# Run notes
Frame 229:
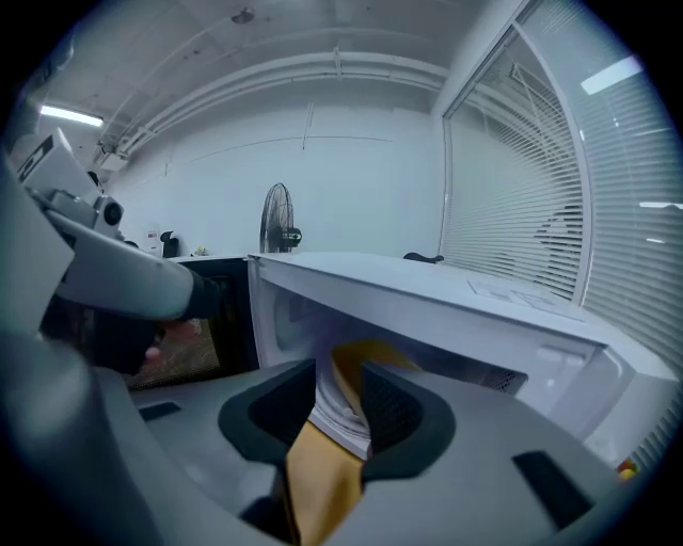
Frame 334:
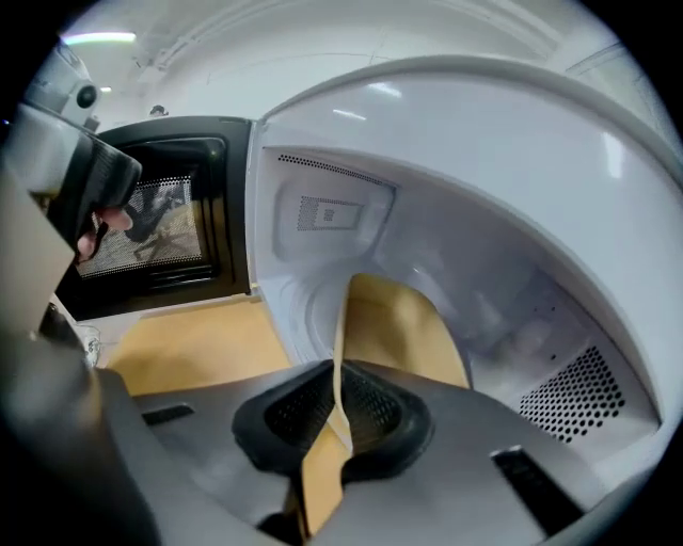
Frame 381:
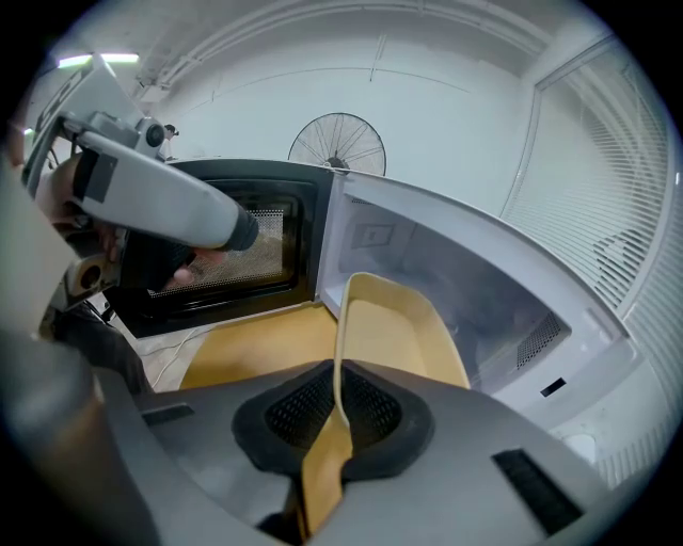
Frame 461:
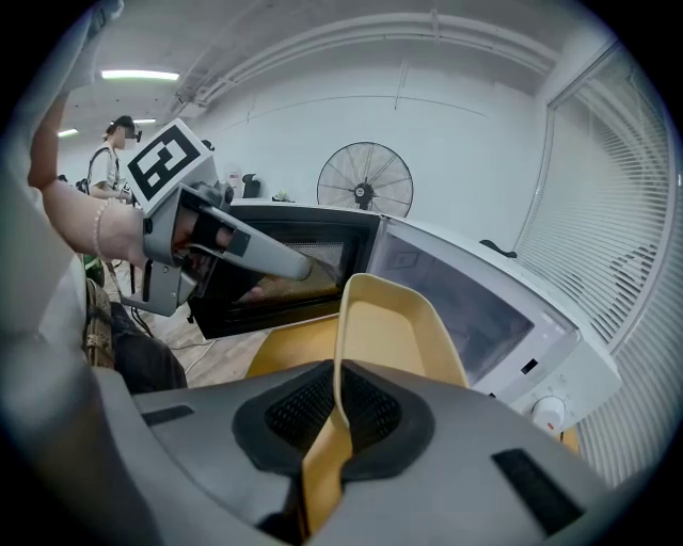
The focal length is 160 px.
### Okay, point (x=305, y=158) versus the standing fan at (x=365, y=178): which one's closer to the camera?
standing fan at (x=365, y=178)

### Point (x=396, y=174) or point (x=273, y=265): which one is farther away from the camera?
point (x=396, y=174)

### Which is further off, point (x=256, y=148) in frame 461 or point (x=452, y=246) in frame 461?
point (x=256, y=148) in frame 461

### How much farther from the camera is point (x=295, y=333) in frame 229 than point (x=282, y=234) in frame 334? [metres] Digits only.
0.10

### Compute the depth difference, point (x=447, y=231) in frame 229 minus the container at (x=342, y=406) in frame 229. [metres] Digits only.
0.95

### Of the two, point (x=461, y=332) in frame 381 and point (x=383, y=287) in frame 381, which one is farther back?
point (x=461, y=332) in frame 381

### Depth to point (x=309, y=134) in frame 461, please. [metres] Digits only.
1.57

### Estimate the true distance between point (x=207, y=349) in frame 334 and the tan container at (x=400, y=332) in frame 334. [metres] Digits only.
0.25

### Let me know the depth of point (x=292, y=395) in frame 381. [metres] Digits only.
0.07

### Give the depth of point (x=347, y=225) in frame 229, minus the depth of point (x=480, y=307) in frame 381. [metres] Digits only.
1.21

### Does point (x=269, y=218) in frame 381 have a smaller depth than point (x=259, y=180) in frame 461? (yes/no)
Yes.

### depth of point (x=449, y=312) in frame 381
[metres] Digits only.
0.33

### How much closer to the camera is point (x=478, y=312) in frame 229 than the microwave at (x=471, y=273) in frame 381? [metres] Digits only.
0.24

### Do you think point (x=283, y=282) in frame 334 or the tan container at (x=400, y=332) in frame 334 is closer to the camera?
tan container at (x=400, y=332) in frame 334

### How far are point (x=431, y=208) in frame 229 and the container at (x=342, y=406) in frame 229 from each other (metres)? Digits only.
1.64

